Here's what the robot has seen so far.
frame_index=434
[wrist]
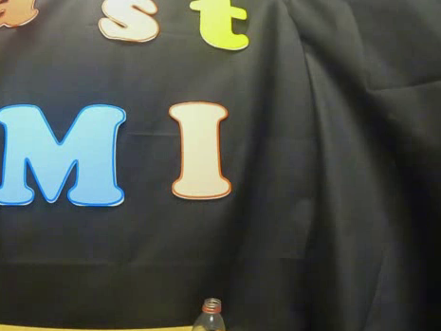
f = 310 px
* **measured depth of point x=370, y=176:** 71.1 cm
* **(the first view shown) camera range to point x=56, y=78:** 71.2 cm
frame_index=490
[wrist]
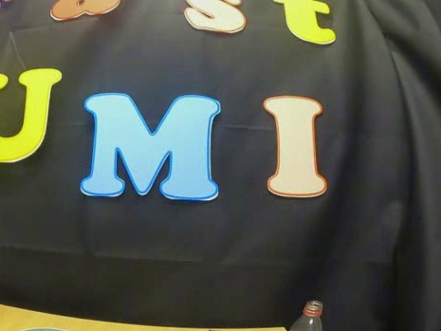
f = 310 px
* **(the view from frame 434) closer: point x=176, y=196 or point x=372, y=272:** Point x=372, y=272
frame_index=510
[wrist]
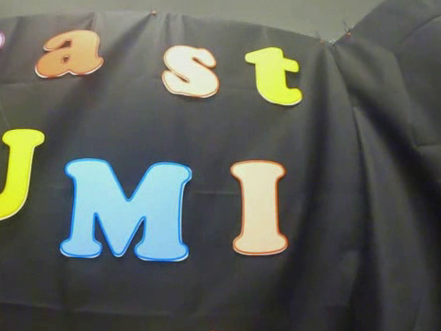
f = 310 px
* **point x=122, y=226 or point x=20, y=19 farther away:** Point x=20, y=19
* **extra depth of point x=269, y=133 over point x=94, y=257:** 24.7 cm
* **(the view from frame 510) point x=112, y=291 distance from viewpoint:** 69.2 cm
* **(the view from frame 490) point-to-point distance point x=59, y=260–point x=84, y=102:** 48.1 cm
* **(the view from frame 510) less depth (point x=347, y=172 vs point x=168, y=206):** Point x=168, y=206
